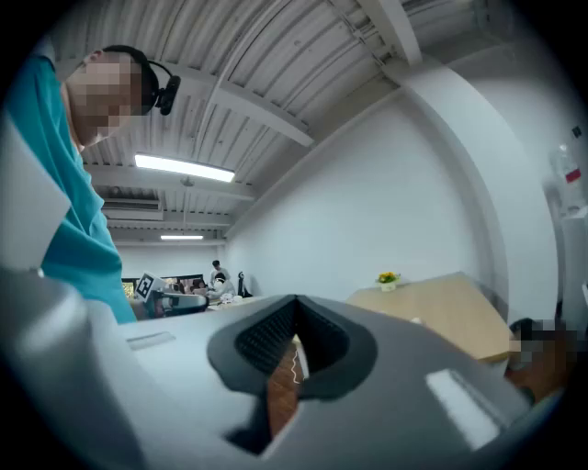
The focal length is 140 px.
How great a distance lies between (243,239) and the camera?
3516mm

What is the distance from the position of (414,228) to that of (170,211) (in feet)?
15.578

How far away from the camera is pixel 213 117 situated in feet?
3.999

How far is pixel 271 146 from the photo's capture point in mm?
1906

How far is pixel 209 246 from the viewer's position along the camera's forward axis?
4.609 meters

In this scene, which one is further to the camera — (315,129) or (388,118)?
(315,129)

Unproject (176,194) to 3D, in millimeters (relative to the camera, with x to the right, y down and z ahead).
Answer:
(-2594, -763, 2378)

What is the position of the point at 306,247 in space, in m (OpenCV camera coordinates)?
(0.133, 0.251, 1.904)

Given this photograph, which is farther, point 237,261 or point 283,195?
point 237,261

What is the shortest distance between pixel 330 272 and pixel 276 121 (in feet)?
6.065

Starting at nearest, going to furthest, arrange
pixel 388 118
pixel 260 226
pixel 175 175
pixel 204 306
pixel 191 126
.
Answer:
pixel 204 306 < pixel 388 118 < pixel 191 126 < pixel 175 175 < pixel 260 226

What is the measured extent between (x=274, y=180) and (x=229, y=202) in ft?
5.735

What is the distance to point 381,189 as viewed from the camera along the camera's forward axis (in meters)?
1.182

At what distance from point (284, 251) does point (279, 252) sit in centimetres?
13.1

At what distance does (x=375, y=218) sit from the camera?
123.8cm

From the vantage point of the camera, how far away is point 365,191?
130.4cm

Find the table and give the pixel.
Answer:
(441,307)

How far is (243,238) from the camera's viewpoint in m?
3.463
